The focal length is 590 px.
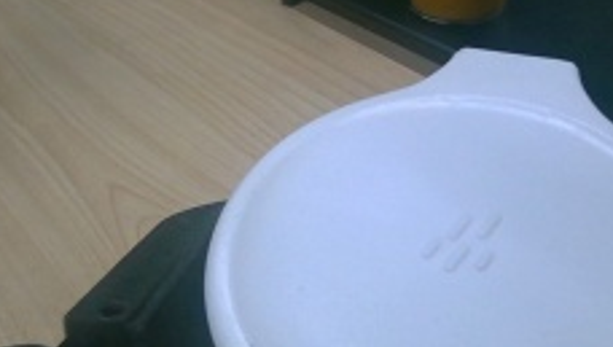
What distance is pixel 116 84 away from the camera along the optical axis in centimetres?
34.9

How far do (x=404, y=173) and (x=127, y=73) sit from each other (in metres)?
0.32

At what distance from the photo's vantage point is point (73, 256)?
0.26 m

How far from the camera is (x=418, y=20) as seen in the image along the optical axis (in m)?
0.34

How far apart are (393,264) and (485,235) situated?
0.01 metres

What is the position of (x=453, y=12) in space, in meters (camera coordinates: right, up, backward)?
(0.082, 0.090, -0.323)

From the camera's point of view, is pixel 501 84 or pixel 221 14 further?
pixel 221 14

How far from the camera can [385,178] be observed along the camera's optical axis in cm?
6.6

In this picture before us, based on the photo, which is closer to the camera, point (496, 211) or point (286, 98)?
point (496, 211)

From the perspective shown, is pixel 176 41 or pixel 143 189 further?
pixel 176 41

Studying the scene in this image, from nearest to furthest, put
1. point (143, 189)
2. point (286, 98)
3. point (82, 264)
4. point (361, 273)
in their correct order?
point (361, 273) → point (82, 264) → point (143, 189) → point (286, 98)

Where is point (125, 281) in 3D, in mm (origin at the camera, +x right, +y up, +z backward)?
(-22, -13, -75)

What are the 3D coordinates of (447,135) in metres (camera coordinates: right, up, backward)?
(0.017, 0.005, -0.069)

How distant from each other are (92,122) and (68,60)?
0.232 ft

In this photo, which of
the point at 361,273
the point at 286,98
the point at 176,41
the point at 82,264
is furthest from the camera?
the point at 176,41

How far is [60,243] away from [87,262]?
1.9 cm

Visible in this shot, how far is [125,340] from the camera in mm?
67

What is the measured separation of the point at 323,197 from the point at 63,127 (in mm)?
291

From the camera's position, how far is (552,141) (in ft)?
0.22

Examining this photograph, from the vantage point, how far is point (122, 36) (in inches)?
15.22

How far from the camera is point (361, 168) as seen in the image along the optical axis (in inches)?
2.66

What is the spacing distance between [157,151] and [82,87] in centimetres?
8.1

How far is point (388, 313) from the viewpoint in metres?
0.06
